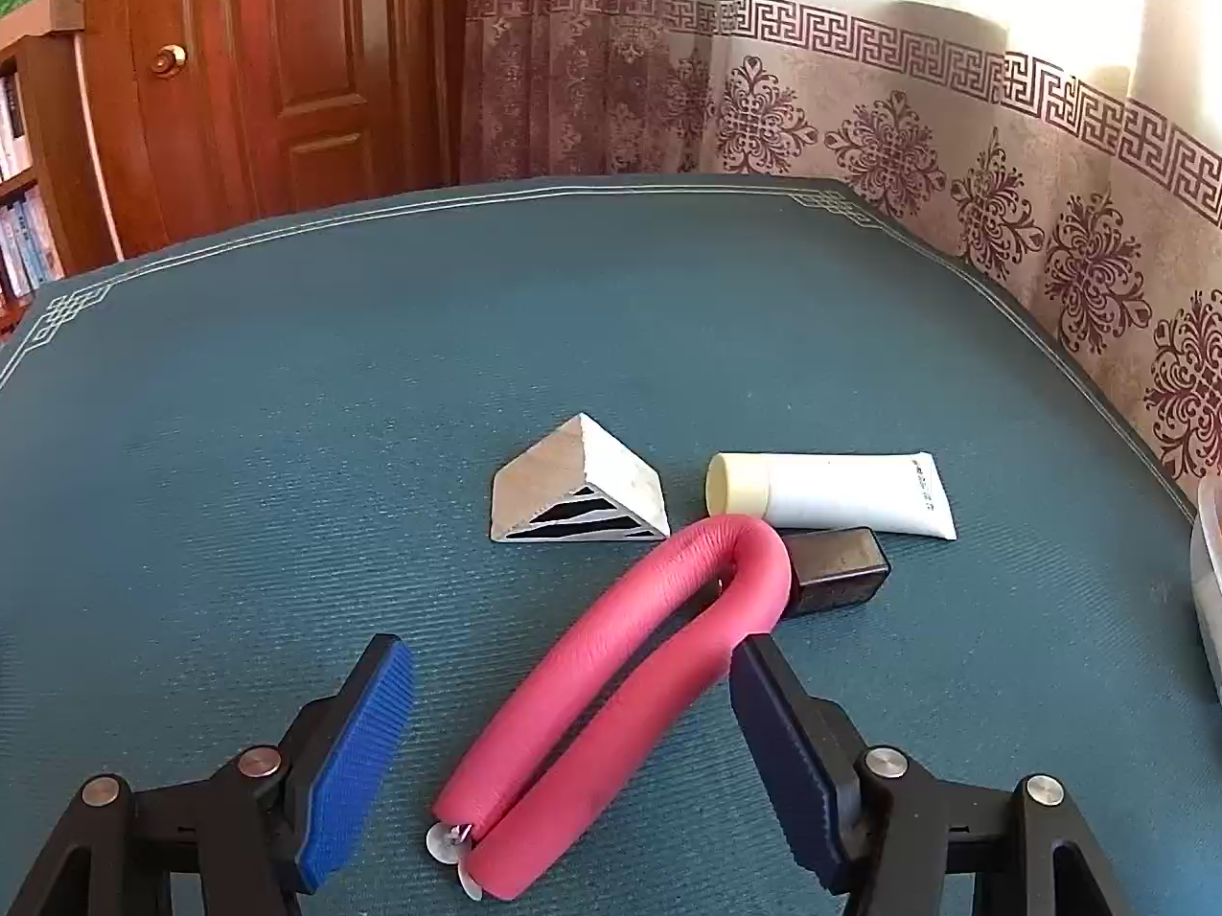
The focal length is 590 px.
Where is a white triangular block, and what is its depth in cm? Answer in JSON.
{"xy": [578, 485], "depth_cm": 16.8}
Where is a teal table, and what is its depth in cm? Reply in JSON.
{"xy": [290, 427], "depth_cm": 22.1}
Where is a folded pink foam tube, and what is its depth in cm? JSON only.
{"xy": [654, 719], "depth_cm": 12.0}
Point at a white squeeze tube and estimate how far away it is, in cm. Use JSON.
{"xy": [846, 490], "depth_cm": 18.4}
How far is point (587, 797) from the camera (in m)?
0.113
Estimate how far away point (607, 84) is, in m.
0.613
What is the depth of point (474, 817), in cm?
11.4
